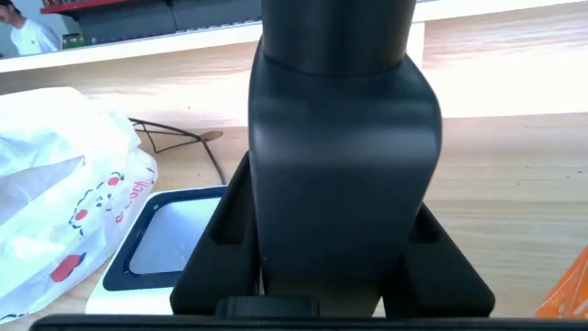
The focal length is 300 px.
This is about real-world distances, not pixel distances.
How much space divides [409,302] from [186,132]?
0.562 meters

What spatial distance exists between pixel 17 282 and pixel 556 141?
0.586 meters

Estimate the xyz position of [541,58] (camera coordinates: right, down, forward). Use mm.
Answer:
(324, -140, 401)

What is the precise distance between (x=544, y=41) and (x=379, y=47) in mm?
472

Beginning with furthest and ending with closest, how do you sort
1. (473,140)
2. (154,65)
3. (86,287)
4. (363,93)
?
(154,65)
(473,140)
(86,287)
(363,93)

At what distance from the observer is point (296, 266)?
0.251ft

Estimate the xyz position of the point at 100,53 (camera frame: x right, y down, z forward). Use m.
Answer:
(-0.295, -0.169, 0.460)

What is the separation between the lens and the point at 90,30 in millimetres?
2016

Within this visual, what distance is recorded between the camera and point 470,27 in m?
0.391

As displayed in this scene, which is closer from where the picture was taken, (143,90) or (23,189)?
(23,189)

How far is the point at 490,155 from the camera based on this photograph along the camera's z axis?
1.230 feet

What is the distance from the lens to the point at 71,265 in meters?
0.274

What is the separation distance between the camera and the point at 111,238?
303 millimetres

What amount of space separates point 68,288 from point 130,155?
157 mm

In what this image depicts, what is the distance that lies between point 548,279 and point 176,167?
0.455 metres

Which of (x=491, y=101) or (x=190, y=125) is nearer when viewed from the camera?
(x=491, y=101)

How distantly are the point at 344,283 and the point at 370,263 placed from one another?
11 mm

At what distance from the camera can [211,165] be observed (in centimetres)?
47.1

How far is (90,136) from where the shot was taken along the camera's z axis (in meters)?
0.404

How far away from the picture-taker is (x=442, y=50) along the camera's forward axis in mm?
413

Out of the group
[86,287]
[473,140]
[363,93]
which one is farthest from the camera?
[473,140]

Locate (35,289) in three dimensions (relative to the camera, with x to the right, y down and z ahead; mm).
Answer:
(-220, 105, 258)

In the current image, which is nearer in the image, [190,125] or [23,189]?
[23,189]
